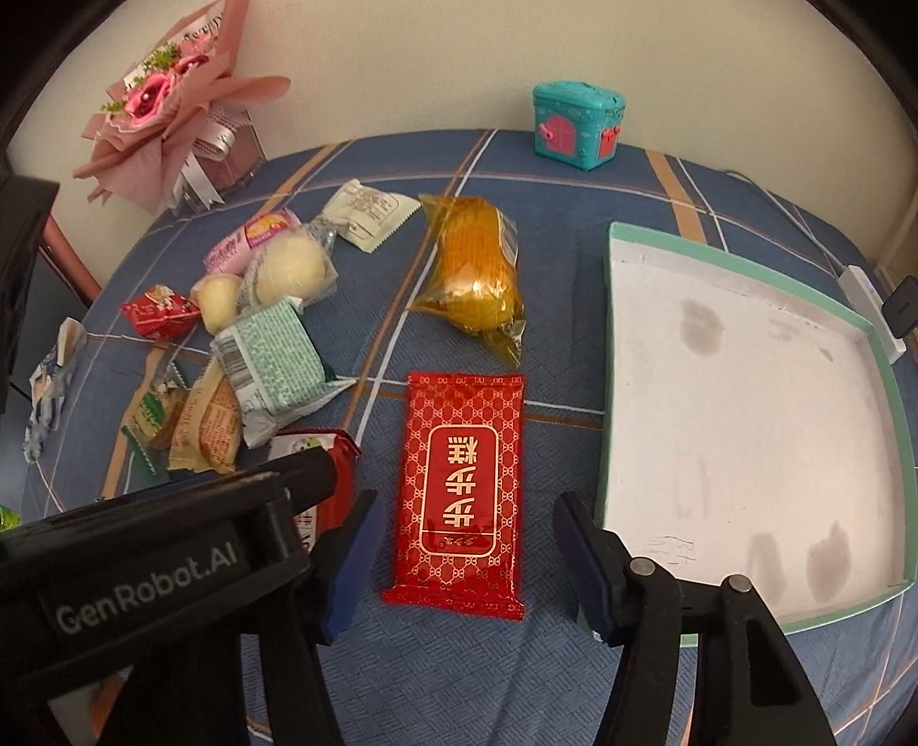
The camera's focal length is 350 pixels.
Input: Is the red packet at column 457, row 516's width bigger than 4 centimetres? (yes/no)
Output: Yes
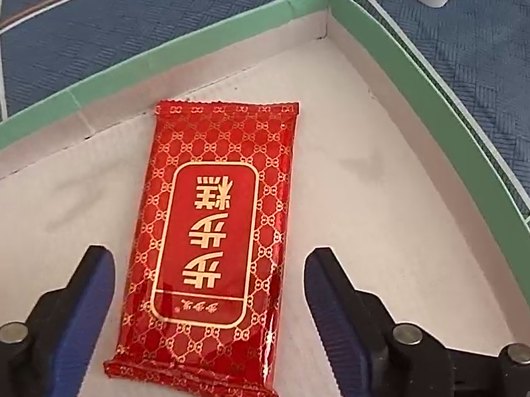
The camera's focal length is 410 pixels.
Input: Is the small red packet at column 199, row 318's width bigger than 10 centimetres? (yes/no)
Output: No
